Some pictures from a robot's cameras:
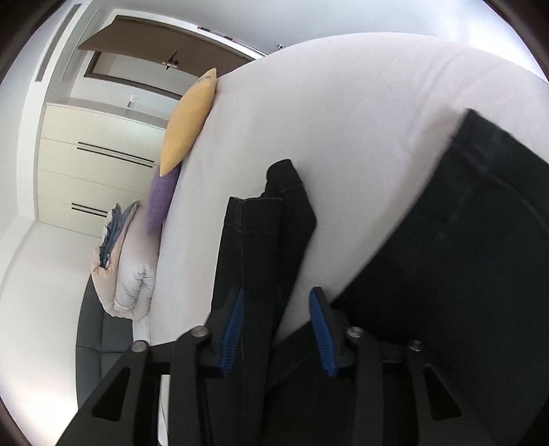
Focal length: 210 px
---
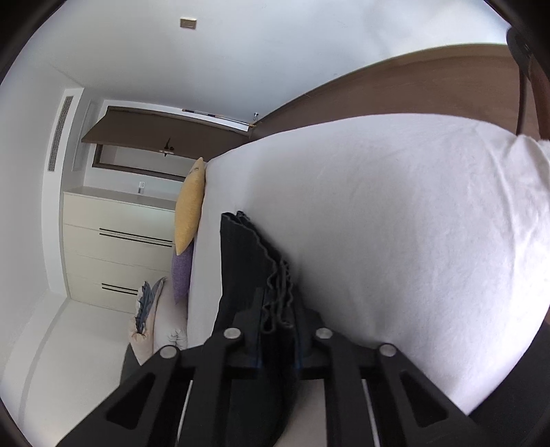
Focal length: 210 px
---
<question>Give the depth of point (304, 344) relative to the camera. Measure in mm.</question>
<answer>75 mm</answer>
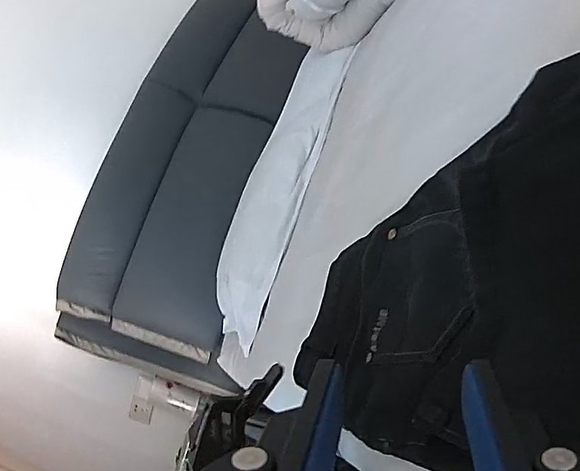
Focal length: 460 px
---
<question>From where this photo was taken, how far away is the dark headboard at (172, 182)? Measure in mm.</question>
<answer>1739 mm</answer>
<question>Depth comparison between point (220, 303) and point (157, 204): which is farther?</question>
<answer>Point (157, 204)</answer>
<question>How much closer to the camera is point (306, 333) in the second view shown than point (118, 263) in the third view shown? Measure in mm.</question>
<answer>1542 mm</answer>
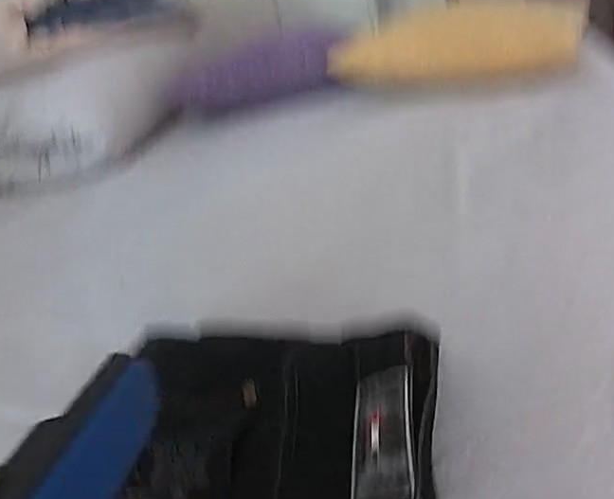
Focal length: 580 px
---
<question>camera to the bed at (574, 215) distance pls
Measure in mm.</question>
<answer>528 mm</answer>
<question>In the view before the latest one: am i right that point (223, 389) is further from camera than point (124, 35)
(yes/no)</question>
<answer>No</answer>
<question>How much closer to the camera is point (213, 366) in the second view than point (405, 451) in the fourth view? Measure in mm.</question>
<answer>257 mm</answer>
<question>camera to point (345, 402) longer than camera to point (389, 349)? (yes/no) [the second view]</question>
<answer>No</answer>
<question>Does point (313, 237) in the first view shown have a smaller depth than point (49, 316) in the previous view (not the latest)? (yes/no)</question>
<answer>Yes</answer>
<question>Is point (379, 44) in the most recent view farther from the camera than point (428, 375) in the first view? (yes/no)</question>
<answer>Yes</answer>
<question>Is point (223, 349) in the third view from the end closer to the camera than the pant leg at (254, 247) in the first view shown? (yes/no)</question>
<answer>Yes</answer>
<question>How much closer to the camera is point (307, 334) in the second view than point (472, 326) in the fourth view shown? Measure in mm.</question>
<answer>369 mm</answer>
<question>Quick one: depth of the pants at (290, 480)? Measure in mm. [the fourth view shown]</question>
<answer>330 mm</answer>
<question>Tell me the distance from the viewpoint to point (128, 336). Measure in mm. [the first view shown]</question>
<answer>1313 mm</answer>
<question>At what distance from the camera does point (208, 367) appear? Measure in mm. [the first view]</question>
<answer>60 mm</answer>
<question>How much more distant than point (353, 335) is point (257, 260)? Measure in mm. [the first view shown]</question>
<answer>66 mm</answer>
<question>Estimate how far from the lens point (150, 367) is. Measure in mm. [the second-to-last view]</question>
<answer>1579 mm</answer>
